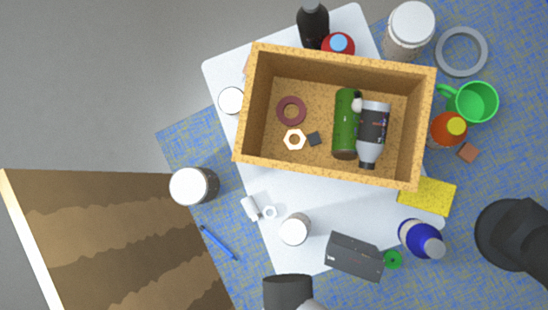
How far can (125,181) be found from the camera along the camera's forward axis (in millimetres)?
1351

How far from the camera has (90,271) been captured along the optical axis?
0.98 metres

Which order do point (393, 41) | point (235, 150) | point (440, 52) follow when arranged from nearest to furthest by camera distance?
point (235, 150), point (393, 41), point (440, 52)

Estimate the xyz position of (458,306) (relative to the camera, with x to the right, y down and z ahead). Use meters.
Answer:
(0.362, 0.297, 0.993)

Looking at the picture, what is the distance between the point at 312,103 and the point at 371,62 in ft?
0.80

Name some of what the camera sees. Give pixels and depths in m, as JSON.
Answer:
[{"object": "jar", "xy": [408, 31], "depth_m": 0.876}, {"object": "gear", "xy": [395, 260], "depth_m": 0.994}, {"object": "can", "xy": [295, 229], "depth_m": 0.902}, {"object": "nut", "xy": [300, 144], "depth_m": 1.018}]

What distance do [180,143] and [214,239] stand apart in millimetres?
211

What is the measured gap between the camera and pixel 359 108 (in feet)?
3.06

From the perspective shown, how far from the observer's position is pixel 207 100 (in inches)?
76.19

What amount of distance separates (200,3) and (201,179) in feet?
3.91

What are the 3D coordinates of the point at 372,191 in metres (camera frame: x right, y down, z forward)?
(0.197, 0.073, 1.021)

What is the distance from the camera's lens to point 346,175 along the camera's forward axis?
0.81 m

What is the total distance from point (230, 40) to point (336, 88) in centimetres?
99.2

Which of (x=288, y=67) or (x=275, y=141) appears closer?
(x=288, y=67)

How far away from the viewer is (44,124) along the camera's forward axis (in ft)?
6.58

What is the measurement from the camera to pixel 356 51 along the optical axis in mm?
1037

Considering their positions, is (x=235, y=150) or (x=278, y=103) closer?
(x=235, y=150)

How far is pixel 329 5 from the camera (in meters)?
1.90
